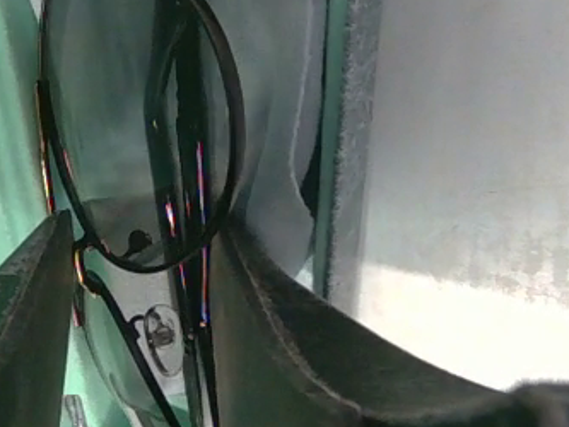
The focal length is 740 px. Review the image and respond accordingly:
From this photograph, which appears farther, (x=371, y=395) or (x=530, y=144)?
(x=530, y=144)

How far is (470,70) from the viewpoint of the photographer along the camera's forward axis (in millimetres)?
113

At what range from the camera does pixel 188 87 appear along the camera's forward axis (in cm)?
12.4

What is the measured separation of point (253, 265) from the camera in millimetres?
115

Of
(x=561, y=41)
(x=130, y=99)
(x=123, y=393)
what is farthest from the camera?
(x=123, y=393)

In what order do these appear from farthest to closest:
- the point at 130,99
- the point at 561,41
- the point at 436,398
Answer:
the point at 130,99 > the point at 561,41 > the point at 436,398

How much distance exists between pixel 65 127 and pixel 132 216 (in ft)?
0.071

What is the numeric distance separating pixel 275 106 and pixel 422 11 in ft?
0.087

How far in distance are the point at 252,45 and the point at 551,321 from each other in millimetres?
69

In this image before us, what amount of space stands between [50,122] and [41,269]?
0.037 m

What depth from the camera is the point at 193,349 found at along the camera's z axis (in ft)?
0.508

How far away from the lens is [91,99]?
13.1 centimetres

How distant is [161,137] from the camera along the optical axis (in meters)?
0.130

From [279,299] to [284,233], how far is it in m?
0.029

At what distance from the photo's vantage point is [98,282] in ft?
0.499

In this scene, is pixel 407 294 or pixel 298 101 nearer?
pixel 298 101

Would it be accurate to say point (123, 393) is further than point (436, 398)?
Yes

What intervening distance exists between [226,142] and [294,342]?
0.049 m

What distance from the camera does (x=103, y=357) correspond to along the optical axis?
16.8 centimetres

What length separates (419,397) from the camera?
0.233 feet

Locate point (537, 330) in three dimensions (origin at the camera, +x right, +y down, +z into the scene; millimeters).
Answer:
(42, 20, 138)

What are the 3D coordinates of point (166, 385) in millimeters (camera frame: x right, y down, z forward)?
(-26, 38, 164)

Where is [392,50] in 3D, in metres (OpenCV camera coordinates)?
(0.016, -0.025, 0.116)
